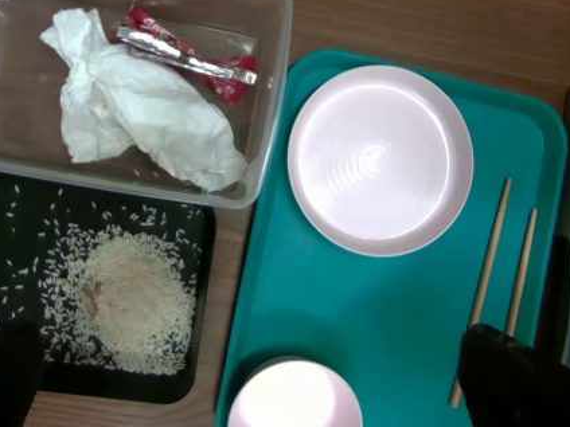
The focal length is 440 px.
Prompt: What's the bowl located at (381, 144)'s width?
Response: 18.6 cm or so.

